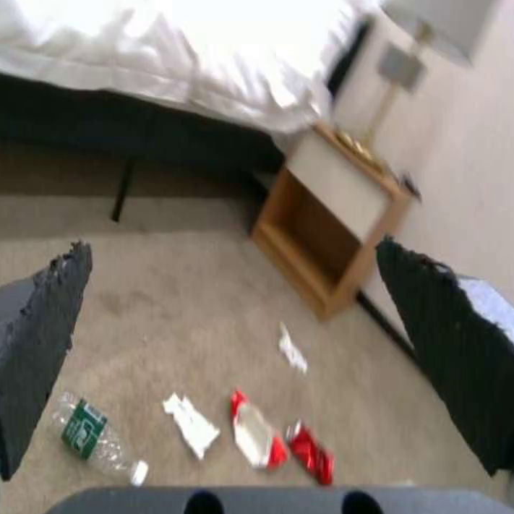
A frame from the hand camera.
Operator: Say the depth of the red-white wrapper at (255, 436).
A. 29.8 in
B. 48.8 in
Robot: A
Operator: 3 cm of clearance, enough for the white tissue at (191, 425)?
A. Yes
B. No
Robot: B
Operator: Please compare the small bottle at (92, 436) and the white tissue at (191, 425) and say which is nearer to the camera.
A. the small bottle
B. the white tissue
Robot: A
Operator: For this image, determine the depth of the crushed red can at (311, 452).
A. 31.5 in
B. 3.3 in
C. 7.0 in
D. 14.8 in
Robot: A
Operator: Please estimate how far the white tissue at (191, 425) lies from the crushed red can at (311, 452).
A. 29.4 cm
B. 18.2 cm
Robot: A
